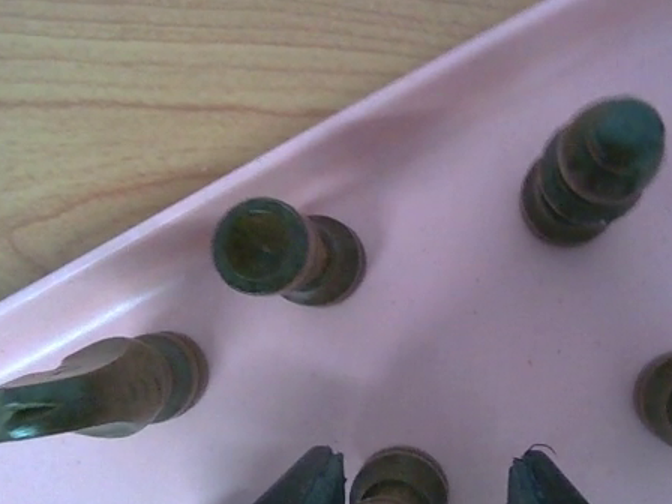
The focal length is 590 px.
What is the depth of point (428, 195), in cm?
10.8
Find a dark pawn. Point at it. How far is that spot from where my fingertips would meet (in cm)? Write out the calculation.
Where the fingertips would meet: pixel (431, 483), depth ≈ 9.5 cm
Dark pawn: pixel (272, 249), depth ≈ 7.9 cm
Ahead = object depth - fingertip depth = 7.9 - 9.5 = -1.6 cm
Right of the fingertips ≈ -2.2 cm
Down from the fingertips ≈ -3.7 cm
Straight-line distance = √(ahead² + right² + down²) = √((-1.6)² + (-2.2)² + (-3.7)²) = 4.6 cm
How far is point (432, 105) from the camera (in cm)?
10.3
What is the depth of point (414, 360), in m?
0.107
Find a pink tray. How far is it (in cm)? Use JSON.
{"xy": [482, 344], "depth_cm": 10.6}
